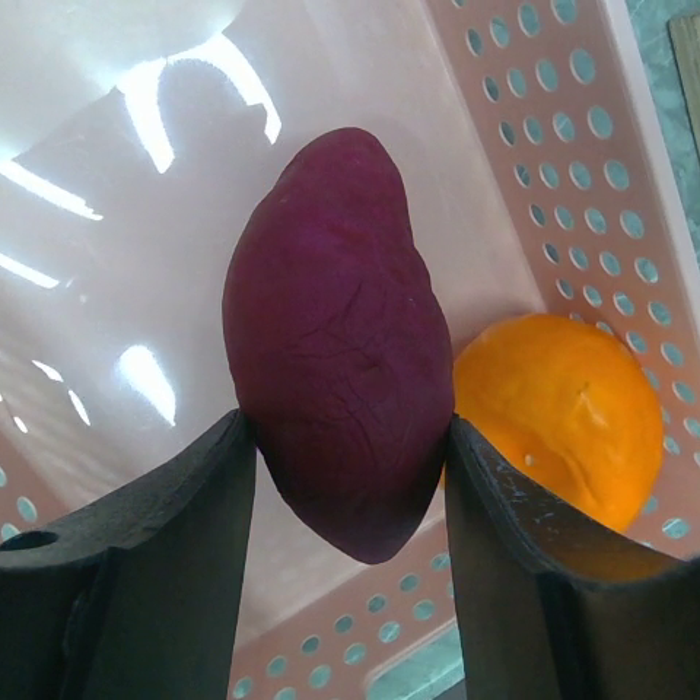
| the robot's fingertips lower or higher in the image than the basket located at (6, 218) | Lower. |
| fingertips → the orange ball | 68 mm. |
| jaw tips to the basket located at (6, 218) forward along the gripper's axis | 70 mm. |
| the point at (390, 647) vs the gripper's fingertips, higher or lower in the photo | Lower. |
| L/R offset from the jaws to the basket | 108 mm to the left. |
